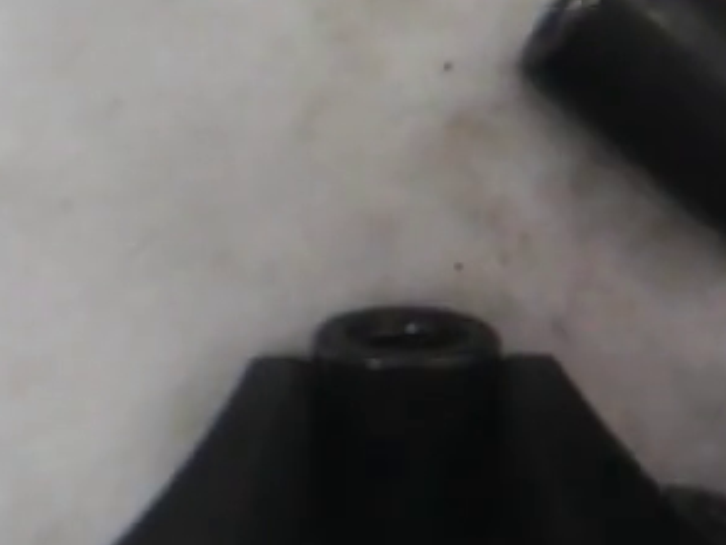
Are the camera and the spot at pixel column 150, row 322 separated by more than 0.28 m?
nope
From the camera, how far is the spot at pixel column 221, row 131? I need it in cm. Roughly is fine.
Looks like 12 cm.
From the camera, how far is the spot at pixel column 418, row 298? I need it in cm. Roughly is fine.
Somewhere near 12 cm.
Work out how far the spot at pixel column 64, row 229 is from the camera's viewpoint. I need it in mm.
I'd estimate 122 mm.
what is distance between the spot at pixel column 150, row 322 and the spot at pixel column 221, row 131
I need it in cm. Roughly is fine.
Roughly 2 cm in a straight line.
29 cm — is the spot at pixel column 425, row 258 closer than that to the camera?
yep
